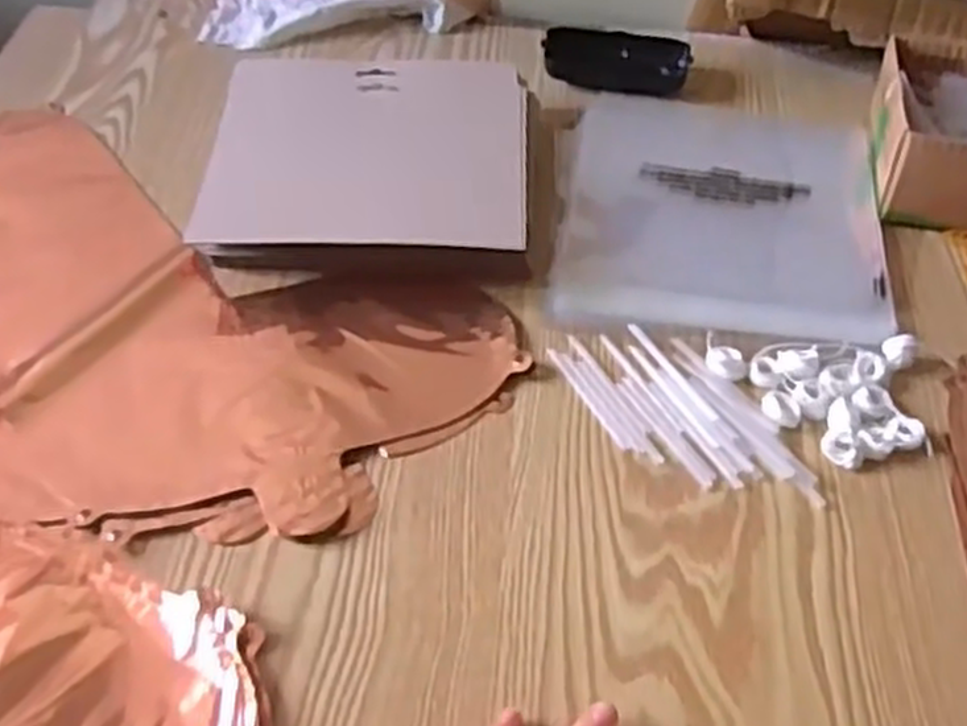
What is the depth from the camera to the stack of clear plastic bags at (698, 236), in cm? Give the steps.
Edge pixels: (560, 209), (883, 236)
Actual size across the line of sight ≈ 21.3 cm
Size in pixels = √((883 − 560)² + (236 − 209)²) = 324 px
Focal length ≈ 1010 px
Depth = focal length × actual size / size in pixels = 1010 × 21.3 / 324 = 66.4 cm
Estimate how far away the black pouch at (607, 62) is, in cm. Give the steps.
Edge pixels: (542, 52), (691, 66)
Actual size across the line of sight ≈ 11.3 cm
Size in pixels = √((691 − 542)² + (66 − 52)²) = 150 px
Depth = focal length × actual size / size in pixels = 1010 × 11.3 / 150 = 76.1 cm
